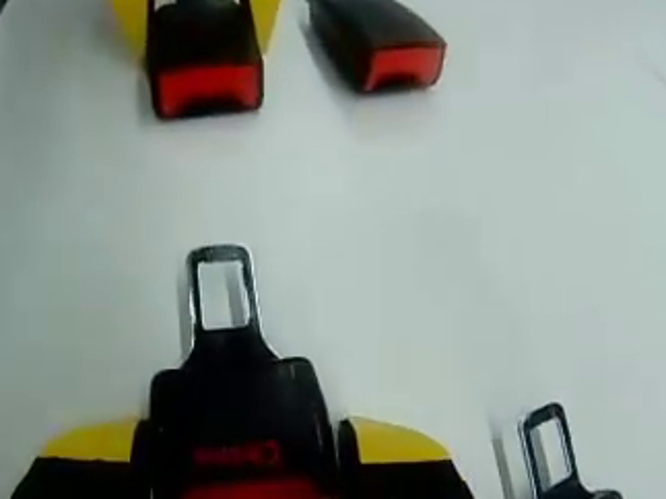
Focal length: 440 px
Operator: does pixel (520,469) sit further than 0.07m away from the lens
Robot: Yes.
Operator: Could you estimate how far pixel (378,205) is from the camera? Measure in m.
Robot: ~0.179m.
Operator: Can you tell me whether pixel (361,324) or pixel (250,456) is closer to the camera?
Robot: Pixel (250,456).
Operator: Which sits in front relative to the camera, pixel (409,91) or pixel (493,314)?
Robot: Pixel (493,314).
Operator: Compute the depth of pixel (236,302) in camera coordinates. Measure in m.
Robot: ~0.141m.
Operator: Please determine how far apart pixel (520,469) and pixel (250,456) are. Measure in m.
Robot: ~0.103m.
